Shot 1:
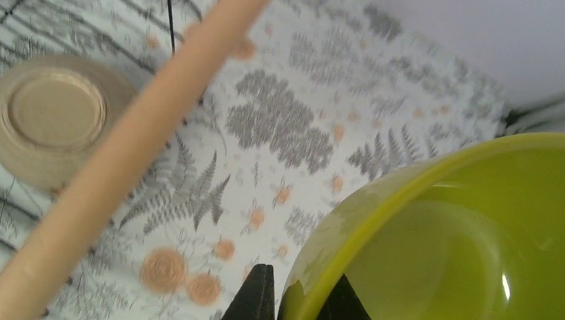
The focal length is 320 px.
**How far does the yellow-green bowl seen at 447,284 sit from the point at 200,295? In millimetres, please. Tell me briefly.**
I'd say 225 mm.

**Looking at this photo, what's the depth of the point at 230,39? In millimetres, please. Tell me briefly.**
The point at 230,39 sits about 136 mm away.

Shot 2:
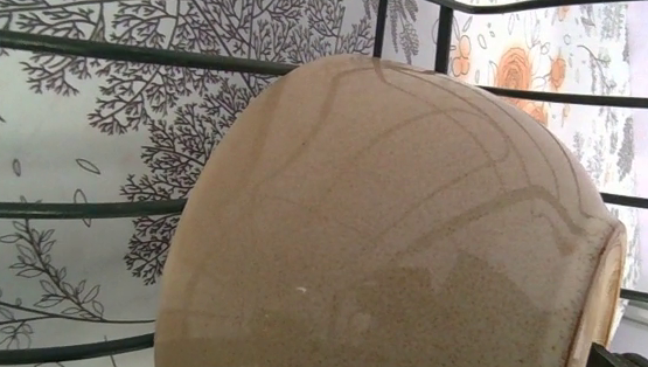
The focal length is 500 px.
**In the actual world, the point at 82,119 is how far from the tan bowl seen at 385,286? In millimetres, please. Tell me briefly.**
About 79 mm.

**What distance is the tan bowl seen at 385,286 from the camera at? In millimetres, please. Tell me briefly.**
78 mm or so.

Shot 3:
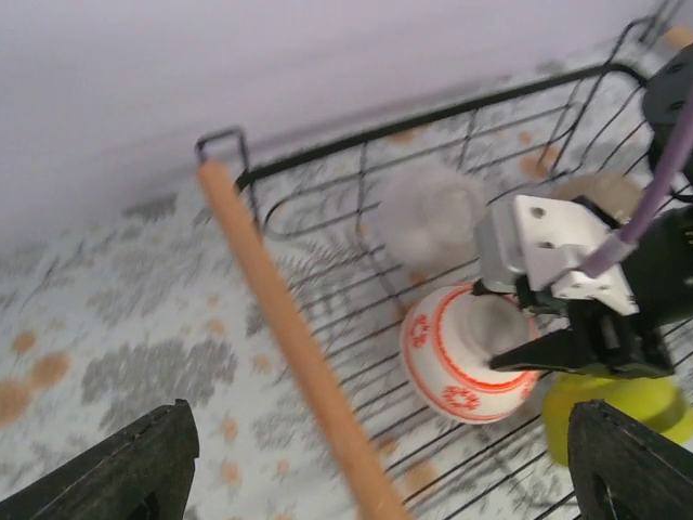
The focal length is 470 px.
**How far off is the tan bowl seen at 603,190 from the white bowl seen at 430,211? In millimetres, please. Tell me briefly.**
It comes to 181 mm.

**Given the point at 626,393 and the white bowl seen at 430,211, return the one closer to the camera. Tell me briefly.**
The point at 626,393.

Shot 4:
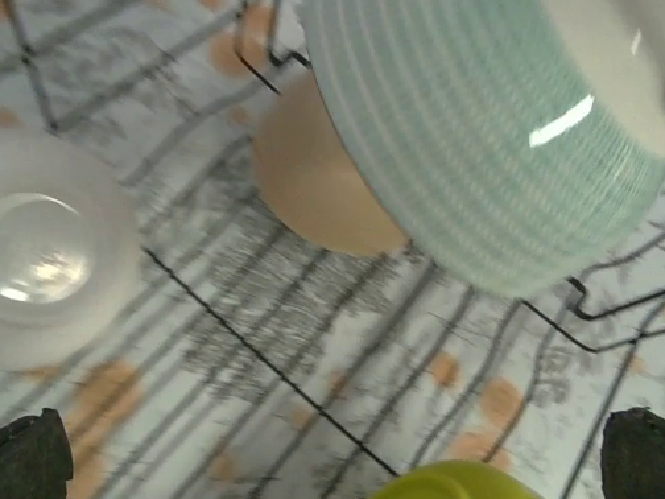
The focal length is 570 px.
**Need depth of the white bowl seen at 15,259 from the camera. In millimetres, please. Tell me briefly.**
About 216 mm.

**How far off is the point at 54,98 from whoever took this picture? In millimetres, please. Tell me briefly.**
343 mm or so.

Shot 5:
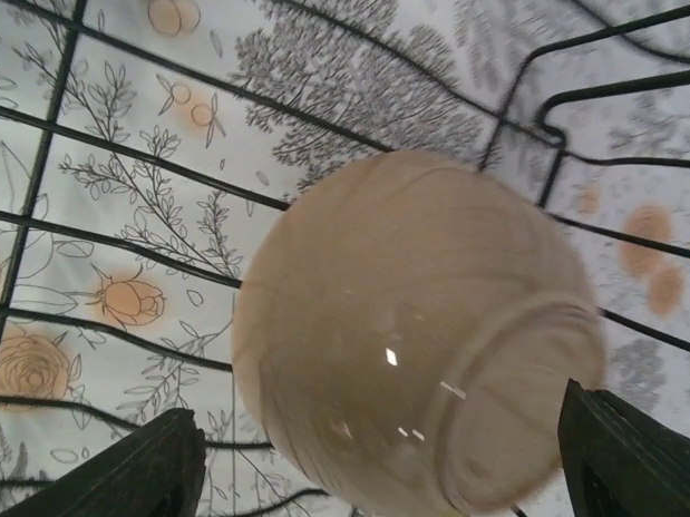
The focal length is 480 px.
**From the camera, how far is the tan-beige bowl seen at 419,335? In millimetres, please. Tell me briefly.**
It's 104 mm away.

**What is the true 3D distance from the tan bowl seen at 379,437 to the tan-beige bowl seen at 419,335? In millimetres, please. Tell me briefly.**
~26 mm

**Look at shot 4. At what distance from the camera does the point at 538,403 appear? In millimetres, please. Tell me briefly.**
The depth is 349 mm.

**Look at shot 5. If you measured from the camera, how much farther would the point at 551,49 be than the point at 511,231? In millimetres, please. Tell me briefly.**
80 mm behind.

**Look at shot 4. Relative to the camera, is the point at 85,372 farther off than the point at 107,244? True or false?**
true

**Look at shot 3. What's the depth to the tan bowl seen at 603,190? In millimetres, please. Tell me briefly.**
About 450 mm.

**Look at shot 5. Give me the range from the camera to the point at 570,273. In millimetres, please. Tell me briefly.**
123 mm.

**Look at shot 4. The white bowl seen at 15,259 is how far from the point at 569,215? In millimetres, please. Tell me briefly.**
About 197 mm, straight-line.

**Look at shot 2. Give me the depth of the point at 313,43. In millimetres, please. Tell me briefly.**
The depth is 158 mm.

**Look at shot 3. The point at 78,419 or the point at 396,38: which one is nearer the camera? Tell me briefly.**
The point at 78,419 is closest.

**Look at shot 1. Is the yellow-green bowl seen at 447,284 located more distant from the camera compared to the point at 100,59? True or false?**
false

